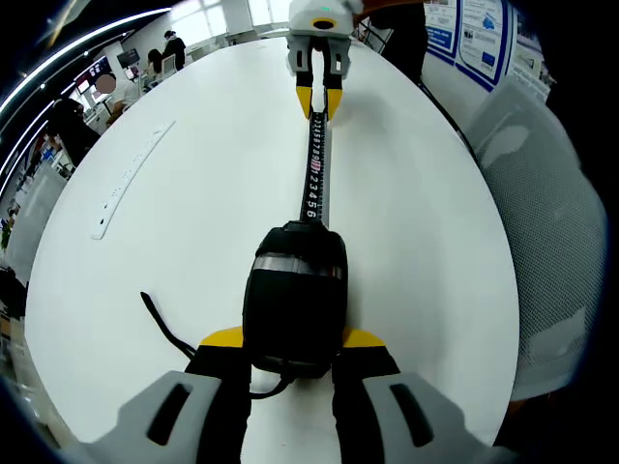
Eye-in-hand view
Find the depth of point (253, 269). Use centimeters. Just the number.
8.0
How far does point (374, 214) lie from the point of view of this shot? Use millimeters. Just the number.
191
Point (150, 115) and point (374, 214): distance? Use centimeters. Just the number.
68.1
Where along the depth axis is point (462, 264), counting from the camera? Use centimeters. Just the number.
15.9
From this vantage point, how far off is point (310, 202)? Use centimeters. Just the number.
19.3
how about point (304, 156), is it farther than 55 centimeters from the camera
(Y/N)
N.
